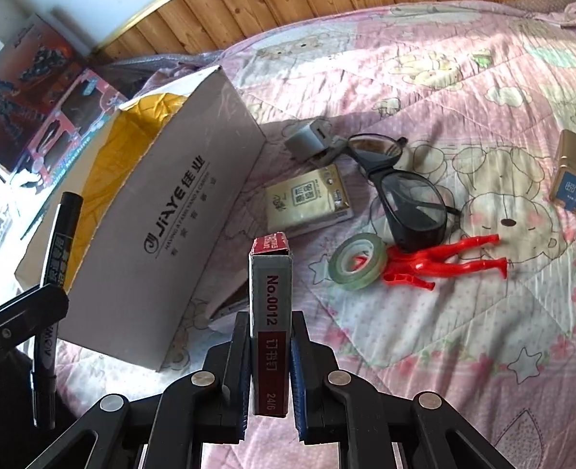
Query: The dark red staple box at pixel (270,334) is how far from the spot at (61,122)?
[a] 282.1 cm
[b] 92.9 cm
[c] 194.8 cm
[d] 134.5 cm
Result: b
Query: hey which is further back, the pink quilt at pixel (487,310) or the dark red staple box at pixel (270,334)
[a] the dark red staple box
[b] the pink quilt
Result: b
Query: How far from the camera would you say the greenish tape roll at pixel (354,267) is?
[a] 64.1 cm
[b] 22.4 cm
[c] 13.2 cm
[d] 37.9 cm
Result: b
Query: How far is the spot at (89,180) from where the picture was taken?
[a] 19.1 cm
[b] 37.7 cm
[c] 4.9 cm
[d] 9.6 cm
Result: b
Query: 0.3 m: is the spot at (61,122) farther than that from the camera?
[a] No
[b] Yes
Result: b
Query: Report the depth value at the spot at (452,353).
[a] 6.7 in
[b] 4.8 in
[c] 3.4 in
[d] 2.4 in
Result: a
